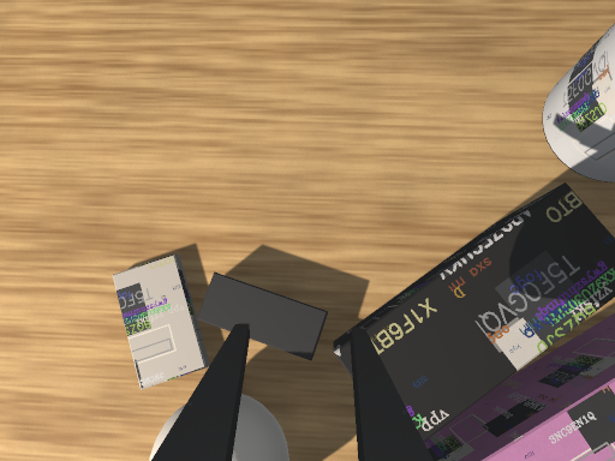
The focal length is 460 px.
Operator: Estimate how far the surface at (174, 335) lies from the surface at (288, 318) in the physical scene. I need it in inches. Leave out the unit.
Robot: 3
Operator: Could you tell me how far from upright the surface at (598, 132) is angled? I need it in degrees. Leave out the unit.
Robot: 0
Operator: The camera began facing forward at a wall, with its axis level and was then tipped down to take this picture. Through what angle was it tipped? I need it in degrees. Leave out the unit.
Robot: 79
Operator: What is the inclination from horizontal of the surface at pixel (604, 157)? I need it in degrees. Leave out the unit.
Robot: 90
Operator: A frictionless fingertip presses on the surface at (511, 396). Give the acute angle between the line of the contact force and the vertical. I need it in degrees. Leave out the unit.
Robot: 90
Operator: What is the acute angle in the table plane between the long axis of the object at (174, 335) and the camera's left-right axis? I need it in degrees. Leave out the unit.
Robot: 72
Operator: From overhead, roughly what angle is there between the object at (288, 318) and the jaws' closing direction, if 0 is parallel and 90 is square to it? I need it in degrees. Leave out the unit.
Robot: 17
